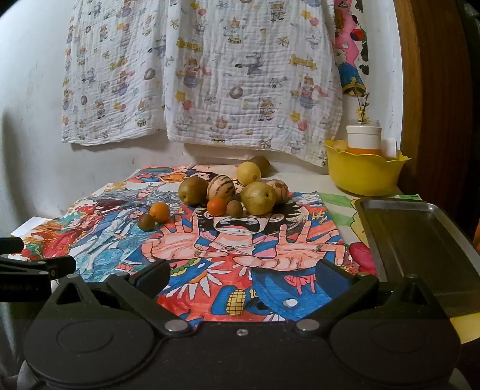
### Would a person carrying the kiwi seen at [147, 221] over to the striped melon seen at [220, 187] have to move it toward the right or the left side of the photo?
right

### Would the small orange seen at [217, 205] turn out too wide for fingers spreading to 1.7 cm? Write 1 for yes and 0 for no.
1

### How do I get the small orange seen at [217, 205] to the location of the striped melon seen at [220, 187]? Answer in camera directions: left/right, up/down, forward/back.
right by 0.3 cm, up by 3.1 cm, forward by 2.2 cm

